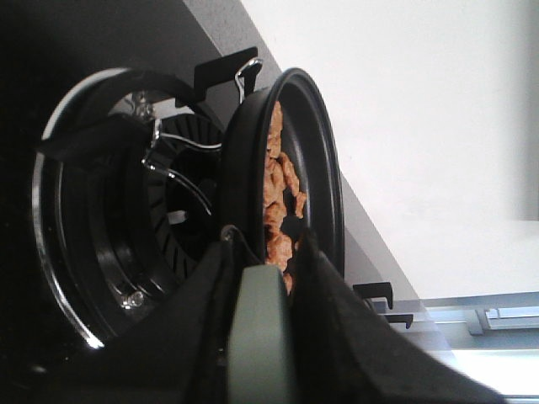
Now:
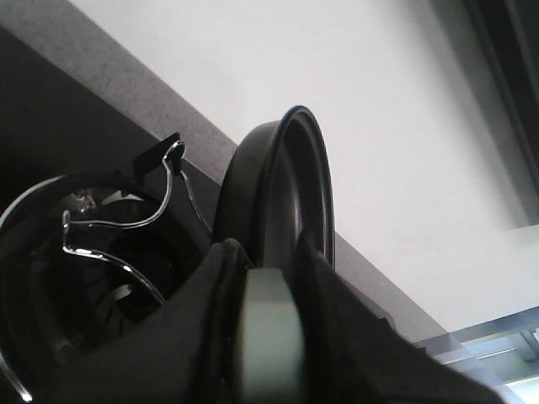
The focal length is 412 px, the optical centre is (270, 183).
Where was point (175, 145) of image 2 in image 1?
[252, 62]
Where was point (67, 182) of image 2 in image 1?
[132, 78]
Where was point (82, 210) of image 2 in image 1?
[141, 115]
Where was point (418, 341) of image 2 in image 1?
[395, 303]
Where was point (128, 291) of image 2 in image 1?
[184, 218]
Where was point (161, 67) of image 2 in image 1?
out of view
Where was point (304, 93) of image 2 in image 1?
[376, 32]
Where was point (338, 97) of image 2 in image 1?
[410, 46]
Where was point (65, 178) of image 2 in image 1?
[130, 73]
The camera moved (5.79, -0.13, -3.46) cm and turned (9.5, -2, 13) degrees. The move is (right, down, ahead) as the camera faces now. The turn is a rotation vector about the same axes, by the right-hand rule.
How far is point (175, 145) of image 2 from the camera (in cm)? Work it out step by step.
Match in image 1: (252, 62)
Lens distortion: small
With the camera's turn undone = (252, 62) rotated by (-9.5, 2, -13) degrees = (248, 138)
Parallax in x = 248 - 175 = 73 px
Pixels from centre = 248 - 270 = -22 px
Depth = (focal length * move right - pixels from centre * move ahead) / parallax = (412 * 5.79 - (-22) * (-3.46)) / 73 = (2385.48 - 76.12) / 73 = 2309.36 / 73 = 31.6 cm
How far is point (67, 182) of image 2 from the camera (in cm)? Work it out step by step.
Match in image 1: (132, 78)
Lens distortion: small
With the camera's turn undone = (132, 78) rotated by (-9.5, 2, -13) degrees = (139, 179)
Parallax in x = 139 - 67 = 72 px
Pixels from centre = 139 - 270 = -131 px
Depth = (focal length * move right - pixels from centre * move ahead) / parallax = (412 * 5.79 - (-131) * (-3.46)) / 72 = (2385.48 - 453.26) / 72 = 1932.22 / 72 = 26.8 cm
